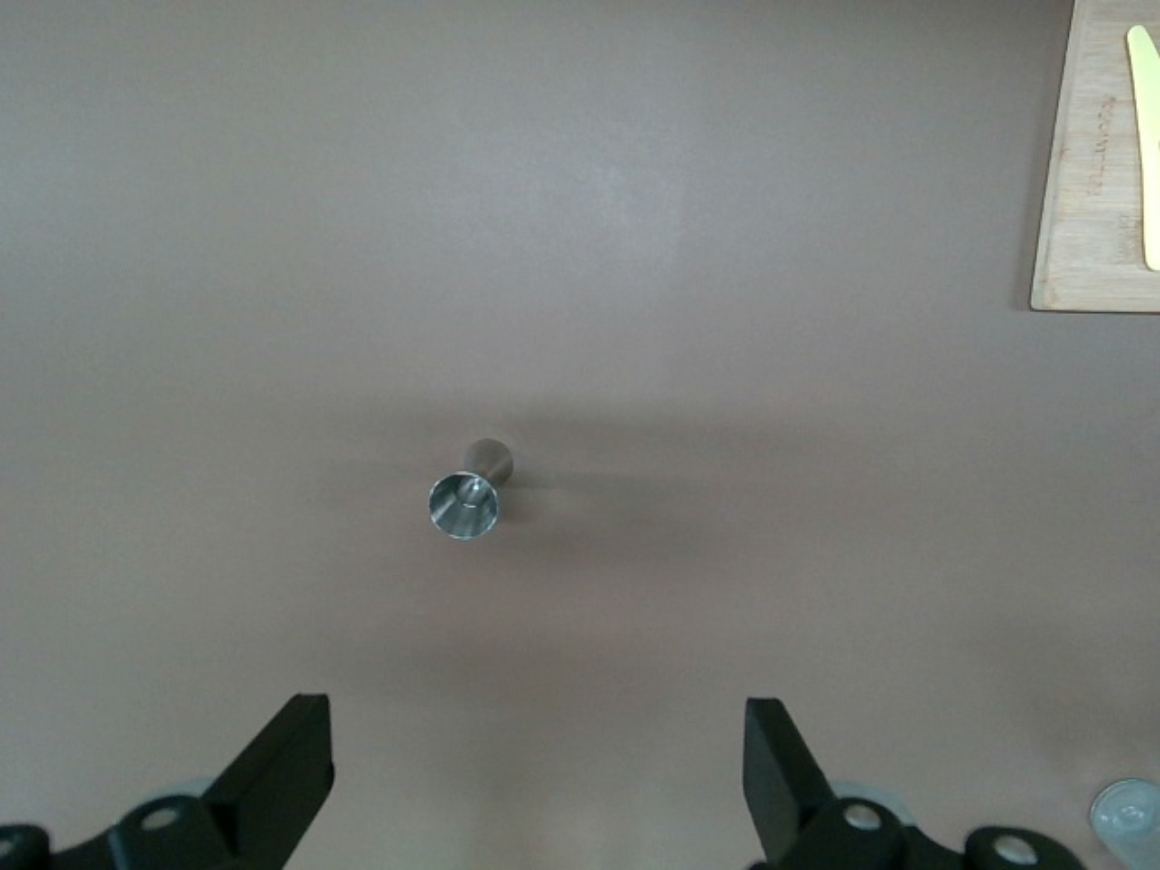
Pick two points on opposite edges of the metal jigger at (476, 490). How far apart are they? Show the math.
Physical size ≈ 3.9 cm
Endpoints: (457, 473), (499, 511)
Size in pixels = √((499 − 457)² + (511 − 473)²) = 57 px
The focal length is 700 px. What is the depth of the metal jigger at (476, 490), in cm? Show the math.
Distance = focal length × physical size ÷ size in pixels = 700 × 3.9 ÷ 57 = 47.9 cm
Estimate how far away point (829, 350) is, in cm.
55.9
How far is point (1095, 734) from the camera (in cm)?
63.5
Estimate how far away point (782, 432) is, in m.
0.57
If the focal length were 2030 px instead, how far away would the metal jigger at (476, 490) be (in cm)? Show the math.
Distance = focal length × physical size ÷ size in pixels = 2030 × 3.9 ÷ 57 = 138.9 cm
